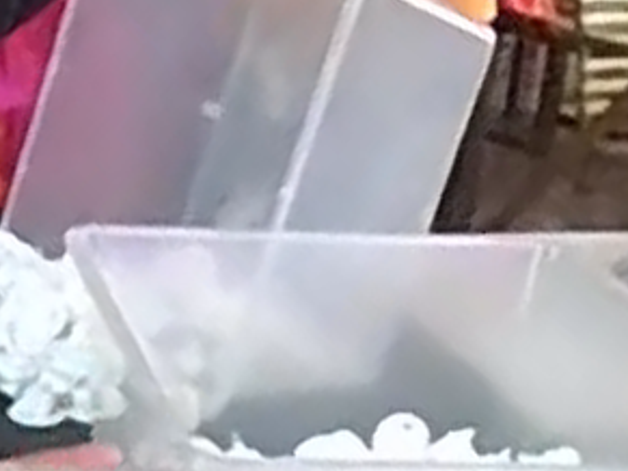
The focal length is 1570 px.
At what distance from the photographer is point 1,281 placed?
1.007m

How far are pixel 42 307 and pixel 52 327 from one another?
0.65 inches

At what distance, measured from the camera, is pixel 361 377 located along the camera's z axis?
1045mm

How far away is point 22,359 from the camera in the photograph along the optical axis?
0.938 m

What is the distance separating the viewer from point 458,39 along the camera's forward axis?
1.002m

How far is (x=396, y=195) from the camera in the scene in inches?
40.16

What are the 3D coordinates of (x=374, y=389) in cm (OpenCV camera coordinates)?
(3.9, 10.2, 104.6)

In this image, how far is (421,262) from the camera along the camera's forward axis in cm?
96.9

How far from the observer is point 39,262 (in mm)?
1076

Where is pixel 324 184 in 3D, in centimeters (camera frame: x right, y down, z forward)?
(0.7, -3.3, 103.4)

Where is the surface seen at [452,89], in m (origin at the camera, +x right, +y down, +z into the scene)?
(0.087, -0.093, 1.015)

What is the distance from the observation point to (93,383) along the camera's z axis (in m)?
0.922

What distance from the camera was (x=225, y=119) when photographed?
121.3 cm
